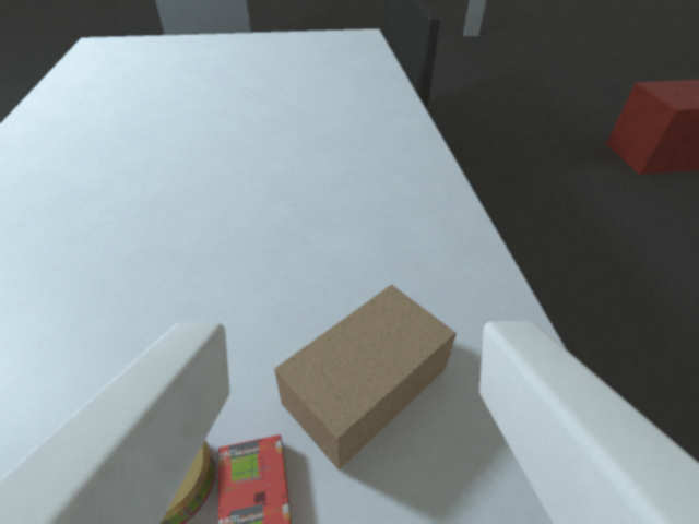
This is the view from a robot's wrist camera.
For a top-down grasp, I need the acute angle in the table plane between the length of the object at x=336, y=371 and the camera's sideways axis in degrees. About 43 degrees.
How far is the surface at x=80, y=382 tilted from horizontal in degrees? About 0 degrees.
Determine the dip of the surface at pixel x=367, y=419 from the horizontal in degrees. About 89 degrees.
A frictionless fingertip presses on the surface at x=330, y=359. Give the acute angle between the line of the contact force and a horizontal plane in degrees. About 90 degrees.
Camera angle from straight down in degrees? About 45 degrees.
